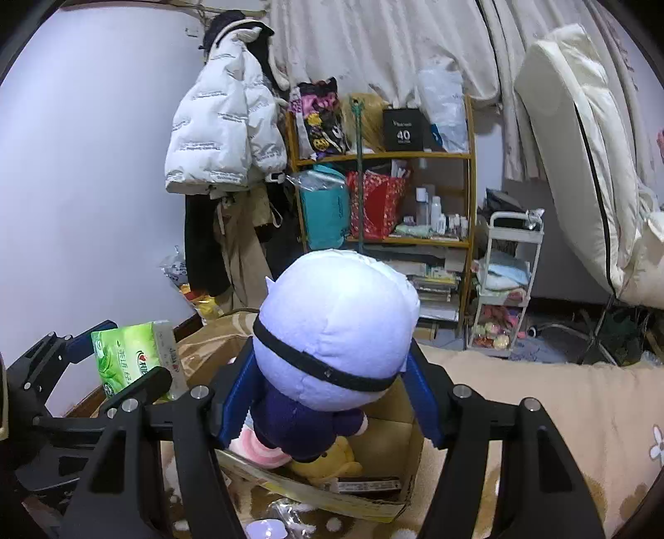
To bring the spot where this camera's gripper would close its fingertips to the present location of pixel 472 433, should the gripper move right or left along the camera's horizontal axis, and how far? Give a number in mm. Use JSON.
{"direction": "right", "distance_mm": 39}

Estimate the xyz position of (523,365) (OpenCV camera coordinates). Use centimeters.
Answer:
(33.0, 15.5, 32.8)

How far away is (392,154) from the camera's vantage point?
2.677ft

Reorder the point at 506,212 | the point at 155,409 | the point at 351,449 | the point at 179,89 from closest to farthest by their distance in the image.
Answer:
the point at 155,409 < the point at 351,449 < the point at 506,212 < the point at 179,89

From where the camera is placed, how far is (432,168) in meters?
1.012

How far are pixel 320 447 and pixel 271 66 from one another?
1.295 meters

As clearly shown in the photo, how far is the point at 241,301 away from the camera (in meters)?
1.156

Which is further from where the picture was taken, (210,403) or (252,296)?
(252,296)

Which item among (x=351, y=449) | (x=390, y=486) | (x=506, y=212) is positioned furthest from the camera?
(x=506, y=212)

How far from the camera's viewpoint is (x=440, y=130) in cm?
73.4

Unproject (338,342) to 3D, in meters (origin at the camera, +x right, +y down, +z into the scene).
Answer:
(0.002, 0.022, 0.084)

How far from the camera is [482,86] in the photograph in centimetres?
67.3

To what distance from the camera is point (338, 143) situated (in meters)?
0.914

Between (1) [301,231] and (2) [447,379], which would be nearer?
(2) [447,379]

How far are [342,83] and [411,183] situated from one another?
1.825 feet

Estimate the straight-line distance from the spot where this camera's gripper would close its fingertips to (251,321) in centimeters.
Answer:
47.9

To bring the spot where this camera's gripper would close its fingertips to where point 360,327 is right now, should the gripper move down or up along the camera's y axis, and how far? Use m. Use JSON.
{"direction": "up", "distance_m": 0.019}

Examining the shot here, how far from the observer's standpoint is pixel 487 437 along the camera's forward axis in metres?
0.052

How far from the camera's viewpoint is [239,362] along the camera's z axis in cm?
9.4

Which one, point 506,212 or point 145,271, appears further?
point 145,271

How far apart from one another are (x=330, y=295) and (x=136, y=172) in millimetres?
1250

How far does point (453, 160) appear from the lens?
0.944 meters

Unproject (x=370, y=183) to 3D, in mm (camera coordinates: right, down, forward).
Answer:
(142, -329, 874)

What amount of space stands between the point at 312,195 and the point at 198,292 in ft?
2.144

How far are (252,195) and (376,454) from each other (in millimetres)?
1034

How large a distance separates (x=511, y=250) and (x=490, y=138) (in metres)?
0.499

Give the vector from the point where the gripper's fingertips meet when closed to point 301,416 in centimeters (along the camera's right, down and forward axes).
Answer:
(-1.3, 2.2, -3.5)
